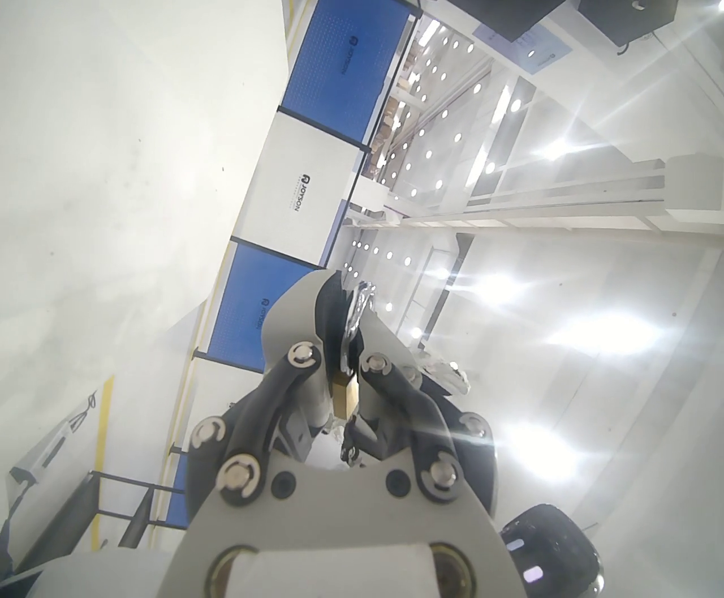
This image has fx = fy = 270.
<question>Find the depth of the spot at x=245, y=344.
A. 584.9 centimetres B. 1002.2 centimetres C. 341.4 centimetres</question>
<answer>C</answer>
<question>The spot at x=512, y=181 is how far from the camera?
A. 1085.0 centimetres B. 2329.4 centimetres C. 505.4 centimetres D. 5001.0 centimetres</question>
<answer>C</answer>
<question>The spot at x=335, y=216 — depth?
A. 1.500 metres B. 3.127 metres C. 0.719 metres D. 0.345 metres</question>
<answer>B</answer>
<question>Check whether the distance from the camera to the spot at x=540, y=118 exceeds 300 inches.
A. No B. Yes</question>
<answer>A</answer>
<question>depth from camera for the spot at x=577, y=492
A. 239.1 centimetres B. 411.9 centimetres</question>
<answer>B</answer>
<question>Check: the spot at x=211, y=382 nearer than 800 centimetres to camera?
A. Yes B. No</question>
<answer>A</answer>
